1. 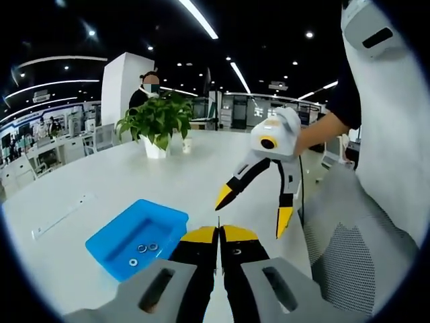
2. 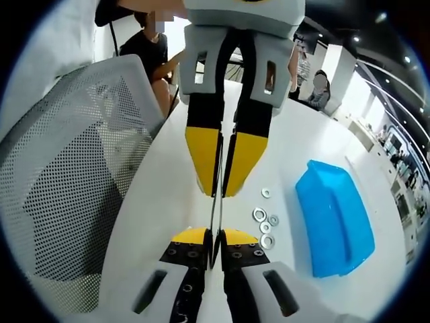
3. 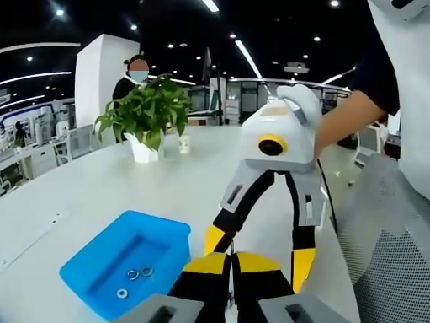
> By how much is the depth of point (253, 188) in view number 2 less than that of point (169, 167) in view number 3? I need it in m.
0.43 m.
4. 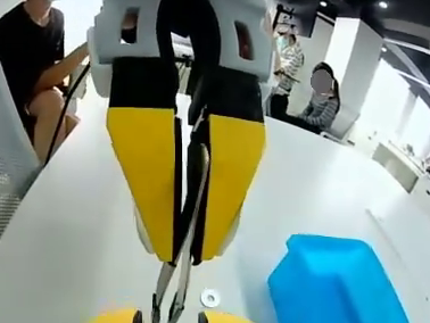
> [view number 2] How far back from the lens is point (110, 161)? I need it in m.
0.16 m.
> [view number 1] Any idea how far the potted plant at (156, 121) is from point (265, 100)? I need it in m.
5.45 m.
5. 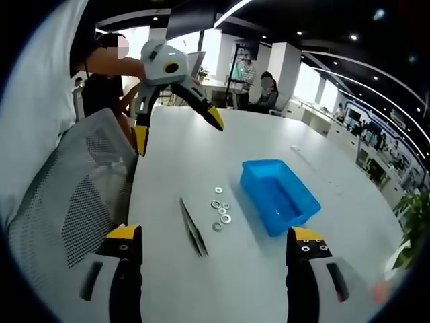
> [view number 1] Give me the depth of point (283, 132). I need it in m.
0.19 m.
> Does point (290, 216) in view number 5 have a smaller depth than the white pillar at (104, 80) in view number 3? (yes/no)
Yes.
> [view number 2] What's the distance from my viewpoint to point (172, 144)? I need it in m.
0.23 m.
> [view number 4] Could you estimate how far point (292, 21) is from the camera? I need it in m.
1.64 m.
